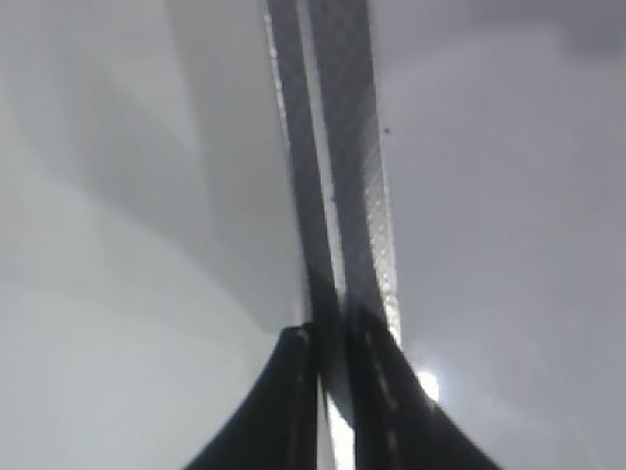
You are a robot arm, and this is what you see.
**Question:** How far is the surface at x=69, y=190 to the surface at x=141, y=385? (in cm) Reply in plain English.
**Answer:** Roughly 5.7 cm in a straight line.

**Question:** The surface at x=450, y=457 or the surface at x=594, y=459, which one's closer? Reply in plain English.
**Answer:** I'd say the surface at x=450, y=457.

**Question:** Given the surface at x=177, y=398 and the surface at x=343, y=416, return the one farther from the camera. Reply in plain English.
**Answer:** The surface at x=177, y=398 is further away.

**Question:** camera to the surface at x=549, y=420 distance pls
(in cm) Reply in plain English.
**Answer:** Depth: 16.9 cm.

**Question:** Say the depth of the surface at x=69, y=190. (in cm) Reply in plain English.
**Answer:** Roughly 14.9 cm from the viewpoint.

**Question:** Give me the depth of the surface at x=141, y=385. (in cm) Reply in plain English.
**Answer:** About 17.2 cm from the camera.

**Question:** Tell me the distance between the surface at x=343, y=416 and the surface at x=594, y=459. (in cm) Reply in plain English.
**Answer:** It comes to 8.7 cm.

